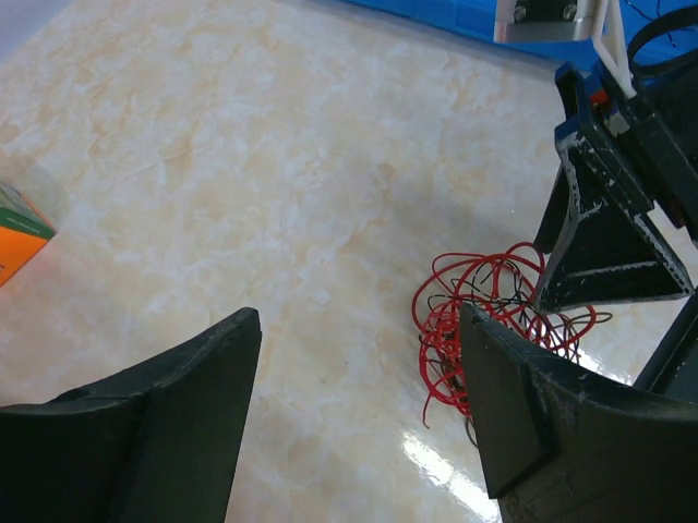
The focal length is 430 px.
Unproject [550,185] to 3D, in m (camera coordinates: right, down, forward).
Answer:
(0.181, -0.071, 0.393)

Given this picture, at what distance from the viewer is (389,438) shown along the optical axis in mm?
342

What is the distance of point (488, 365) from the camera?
114 mm

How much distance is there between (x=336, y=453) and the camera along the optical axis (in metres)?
0.341

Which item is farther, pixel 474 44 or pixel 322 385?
pixel 474 44

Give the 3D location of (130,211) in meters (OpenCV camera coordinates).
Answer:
(-0.218, -0.049, 0.411)

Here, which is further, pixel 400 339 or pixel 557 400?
pixel 400 339

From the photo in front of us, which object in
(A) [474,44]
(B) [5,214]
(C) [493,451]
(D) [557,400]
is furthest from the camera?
(A) [474,44]

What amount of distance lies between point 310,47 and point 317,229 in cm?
20.7

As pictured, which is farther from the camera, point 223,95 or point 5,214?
point 223,95

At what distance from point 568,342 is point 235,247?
0.979ft

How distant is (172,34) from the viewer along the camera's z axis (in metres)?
0.468

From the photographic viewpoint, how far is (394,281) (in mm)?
376

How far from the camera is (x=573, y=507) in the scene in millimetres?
72

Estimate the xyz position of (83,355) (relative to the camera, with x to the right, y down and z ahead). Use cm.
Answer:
(-24.1, 8.3, 37.5)

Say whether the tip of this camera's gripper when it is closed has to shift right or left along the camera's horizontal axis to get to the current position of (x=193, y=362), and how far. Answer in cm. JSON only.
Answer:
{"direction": "left", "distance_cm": 3.7}

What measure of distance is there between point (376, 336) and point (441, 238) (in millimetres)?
105

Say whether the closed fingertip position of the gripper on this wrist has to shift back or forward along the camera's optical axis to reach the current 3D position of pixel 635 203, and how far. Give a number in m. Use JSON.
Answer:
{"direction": "forward", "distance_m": 0.033}

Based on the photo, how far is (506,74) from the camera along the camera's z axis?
428 mm

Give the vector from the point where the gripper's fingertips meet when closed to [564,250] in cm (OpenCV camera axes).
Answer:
(10.6, -2.5, 6.7)

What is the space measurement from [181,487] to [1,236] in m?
0.392

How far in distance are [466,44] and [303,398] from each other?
38.6 centimetres

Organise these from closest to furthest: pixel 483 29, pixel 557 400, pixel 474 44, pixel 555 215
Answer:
pixel 557 400, pixel 555 215, pixel 483 29, pixel 474 44

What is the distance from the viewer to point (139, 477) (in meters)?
0.069

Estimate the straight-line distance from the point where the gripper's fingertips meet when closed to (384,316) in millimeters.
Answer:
223

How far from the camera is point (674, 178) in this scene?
0.595ft

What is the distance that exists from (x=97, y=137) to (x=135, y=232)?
4.72 inches
